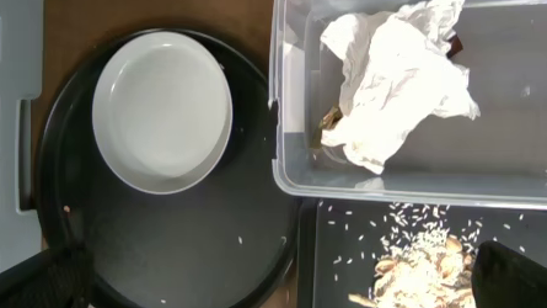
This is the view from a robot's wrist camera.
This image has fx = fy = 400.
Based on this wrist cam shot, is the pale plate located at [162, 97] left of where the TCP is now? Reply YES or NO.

YES

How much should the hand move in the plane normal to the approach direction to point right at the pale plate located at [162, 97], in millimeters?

145mm to the left, then 112mm down.

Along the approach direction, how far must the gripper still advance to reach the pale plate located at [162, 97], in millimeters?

About 374mm.

